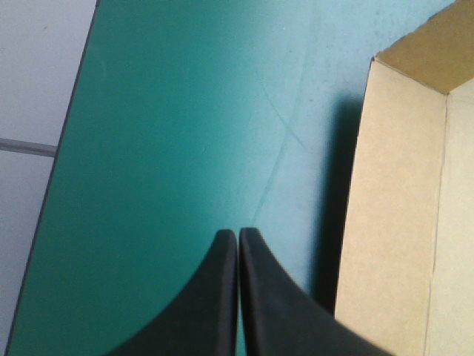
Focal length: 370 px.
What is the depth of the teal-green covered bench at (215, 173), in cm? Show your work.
True size ≈ 24.3 cm
Edge pixels: (64, 133), (339, 207)
Apparent size = √((339 − 64)² + (207 − 133)²) = 285 px
Depth = focal length × true size / apparent size = 370 × 24.3 / 285 = 31.5 cm
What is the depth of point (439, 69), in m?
0.310
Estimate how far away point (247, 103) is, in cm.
33.1
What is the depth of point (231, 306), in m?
0.078
